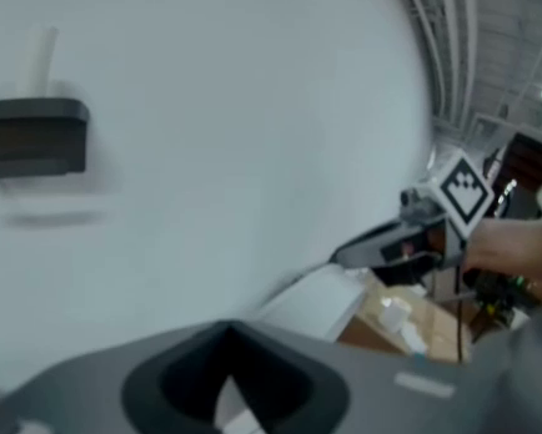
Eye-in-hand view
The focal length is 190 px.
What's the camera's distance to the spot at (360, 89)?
The camera sees the spot at (360, 89) at a depth of 66.3 centimetres.
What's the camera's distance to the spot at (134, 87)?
The camera sees the spot at (134, 87) at a depth of 21.2 centimetres.
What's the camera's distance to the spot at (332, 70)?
The camera sees the spot at (332, 70) at a depth of 51.7 centimetres.
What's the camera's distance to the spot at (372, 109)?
The camera sees the spot at (372, 109) at a depth of 79.1 centimetres.
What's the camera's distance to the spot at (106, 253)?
The camera sees the spot at (106, 253) at a depth of 25.9 centimetres.
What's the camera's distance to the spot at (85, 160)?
The camera sees the spot at (85, 160) at a depth of 19.5 centimetres.
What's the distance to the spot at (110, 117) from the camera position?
The spot at (110, 117) lies at roughly 20.3 centimetres from the camera.
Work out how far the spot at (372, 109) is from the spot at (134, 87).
The segment joining the spot at (372, 109) and the spot at (134, 87) has a length of 93.7 centimetres.
